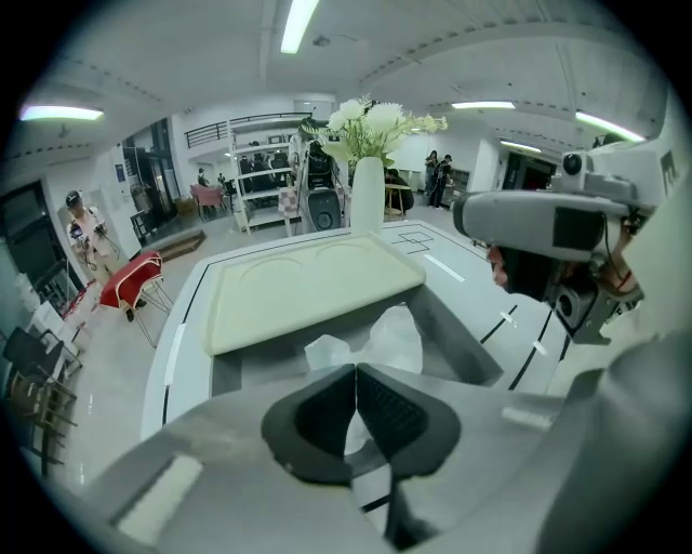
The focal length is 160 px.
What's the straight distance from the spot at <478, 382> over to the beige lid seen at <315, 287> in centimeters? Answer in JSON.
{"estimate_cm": 19.5}
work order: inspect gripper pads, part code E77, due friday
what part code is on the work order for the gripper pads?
the part code is E77.
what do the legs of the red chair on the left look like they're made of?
thin metal rods
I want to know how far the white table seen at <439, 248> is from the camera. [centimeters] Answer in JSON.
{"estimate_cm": 40.5}
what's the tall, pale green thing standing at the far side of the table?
it's a vase with flowers in it.
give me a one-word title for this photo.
robotics
